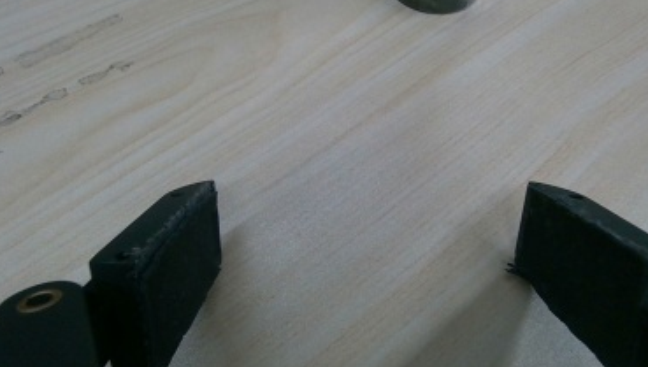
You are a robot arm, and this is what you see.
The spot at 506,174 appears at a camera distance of 4.5 inches.
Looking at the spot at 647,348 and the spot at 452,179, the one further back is the spot at 452,179.
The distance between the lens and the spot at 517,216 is 4.3 inches.
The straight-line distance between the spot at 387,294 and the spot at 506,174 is 2.1 inches.
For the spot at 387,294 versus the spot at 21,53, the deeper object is the spot at 21,53.
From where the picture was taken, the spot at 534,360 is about 3.6 inches away.
